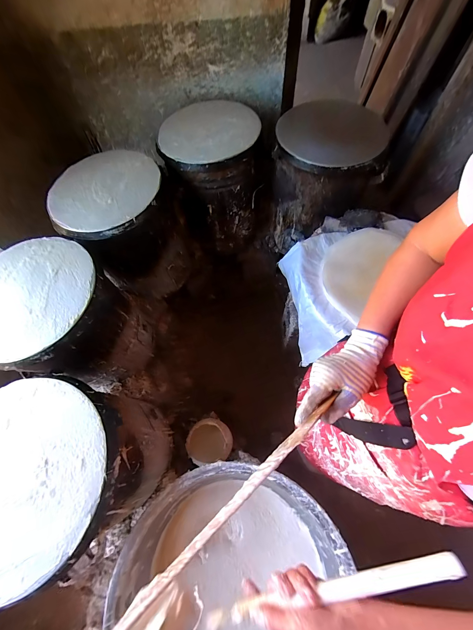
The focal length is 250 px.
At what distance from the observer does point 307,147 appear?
0.995 metres

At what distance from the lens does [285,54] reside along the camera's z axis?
3.312ft

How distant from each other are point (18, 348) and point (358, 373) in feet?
2.495

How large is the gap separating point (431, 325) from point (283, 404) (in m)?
1.149

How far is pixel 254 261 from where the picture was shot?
1434 millimetres

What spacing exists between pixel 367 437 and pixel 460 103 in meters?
1.925

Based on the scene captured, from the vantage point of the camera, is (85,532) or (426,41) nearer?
(85,532)

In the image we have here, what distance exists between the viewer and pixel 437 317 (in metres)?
0.248

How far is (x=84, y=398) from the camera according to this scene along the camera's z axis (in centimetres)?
54.1

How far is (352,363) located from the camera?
1.182 feet

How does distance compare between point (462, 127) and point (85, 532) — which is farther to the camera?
point (462, 127)

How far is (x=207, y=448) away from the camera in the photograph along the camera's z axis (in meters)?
0.821

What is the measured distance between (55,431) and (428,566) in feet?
2.110

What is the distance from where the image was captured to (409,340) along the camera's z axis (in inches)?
10.74

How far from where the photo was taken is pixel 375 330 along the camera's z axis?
38.1cm

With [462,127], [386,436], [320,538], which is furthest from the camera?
[462,127]

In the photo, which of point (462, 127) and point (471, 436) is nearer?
point (471, 436)

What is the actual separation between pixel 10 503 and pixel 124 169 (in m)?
0.908

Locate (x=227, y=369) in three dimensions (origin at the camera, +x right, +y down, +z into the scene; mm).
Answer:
(-61, 349, 1587)

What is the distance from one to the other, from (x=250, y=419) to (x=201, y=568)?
0.667 metres

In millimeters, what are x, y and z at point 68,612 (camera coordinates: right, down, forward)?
(-700, 1238, 1025)

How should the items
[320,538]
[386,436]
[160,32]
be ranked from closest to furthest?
[386,436] → [320,538] → [160,32]

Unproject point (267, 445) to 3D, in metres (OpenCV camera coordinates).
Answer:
(0.142, 0.597, 1.127)
